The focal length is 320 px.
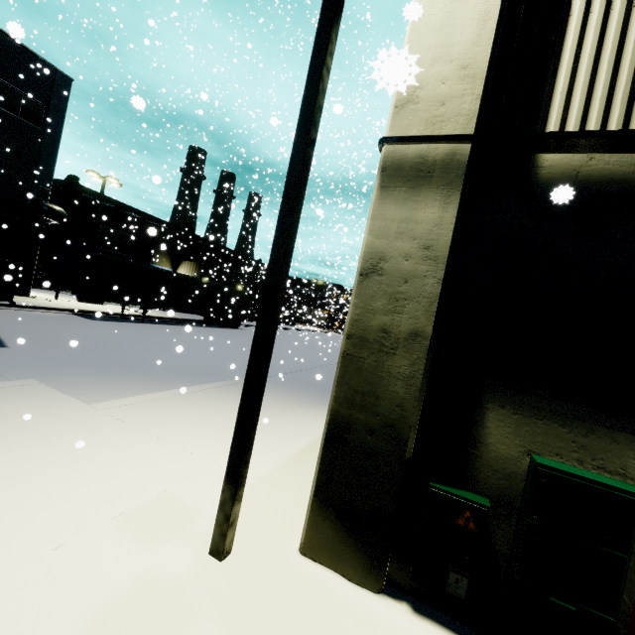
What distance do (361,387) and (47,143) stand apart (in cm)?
2777

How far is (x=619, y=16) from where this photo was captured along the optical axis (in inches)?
121

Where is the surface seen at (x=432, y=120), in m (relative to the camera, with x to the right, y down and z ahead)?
(1.25, -2.15, 3.47)

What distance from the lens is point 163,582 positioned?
9.80ft

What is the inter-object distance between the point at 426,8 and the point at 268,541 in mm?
6423

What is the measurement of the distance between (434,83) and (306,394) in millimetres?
9336

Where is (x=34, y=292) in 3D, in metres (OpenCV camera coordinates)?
(-23.66, -2.11, 26.52)

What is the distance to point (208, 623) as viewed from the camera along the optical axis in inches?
106

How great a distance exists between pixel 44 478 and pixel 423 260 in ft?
17.7

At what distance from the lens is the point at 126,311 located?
25344 mm

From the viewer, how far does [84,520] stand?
3.55 metres

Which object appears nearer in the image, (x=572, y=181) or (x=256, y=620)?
(x=256, y=620)

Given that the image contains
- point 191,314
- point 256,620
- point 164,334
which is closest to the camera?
point 256,620

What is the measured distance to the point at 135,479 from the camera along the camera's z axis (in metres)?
4.42

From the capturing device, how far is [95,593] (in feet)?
9.03

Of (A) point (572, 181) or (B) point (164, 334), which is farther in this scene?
(B) point (164, 334)

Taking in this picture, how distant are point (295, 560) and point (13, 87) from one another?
2879cm

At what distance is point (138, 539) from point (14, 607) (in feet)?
3.37

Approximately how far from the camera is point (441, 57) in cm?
348

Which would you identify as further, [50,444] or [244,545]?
[50,444]

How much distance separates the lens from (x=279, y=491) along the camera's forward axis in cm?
486

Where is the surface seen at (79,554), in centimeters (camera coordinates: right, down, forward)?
(-233, 232, 311)

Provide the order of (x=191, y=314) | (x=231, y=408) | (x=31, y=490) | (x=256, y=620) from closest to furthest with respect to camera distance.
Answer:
1. (x=256, y=620)
2. (x=31, y=490)
3. (x=231, y=408)
4. (x=191, y=314)
